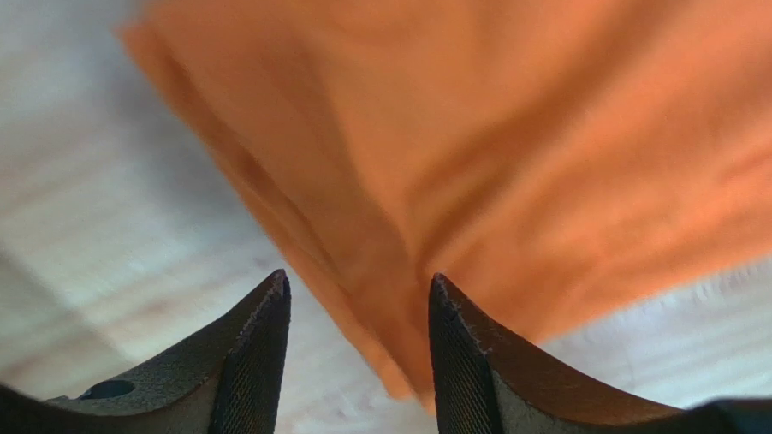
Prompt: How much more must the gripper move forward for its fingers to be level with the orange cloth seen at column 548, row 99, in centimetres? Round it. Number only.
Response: 4

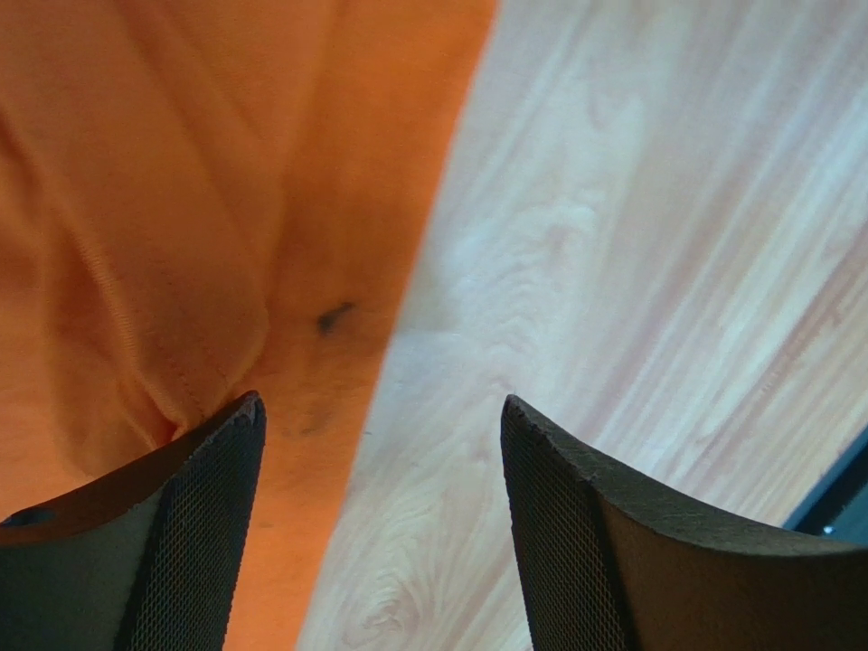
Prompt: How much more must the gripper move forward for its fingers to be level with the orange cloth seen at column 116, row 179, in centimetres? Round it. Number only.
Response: 2

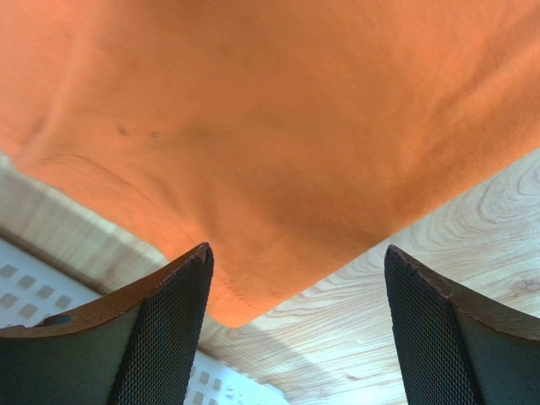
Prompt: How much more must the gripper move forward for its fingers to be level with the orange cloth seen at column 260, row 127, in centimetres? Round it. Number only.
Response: 3

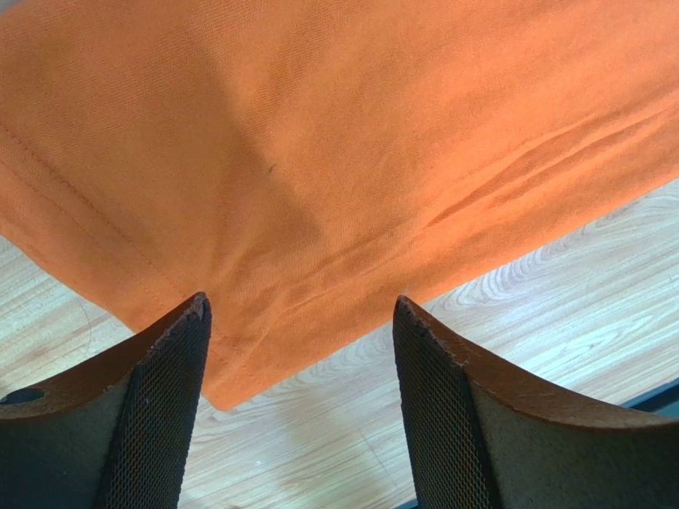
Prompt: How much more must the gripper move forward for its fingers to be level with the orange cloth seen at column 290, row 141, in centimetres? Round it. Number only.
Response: 4

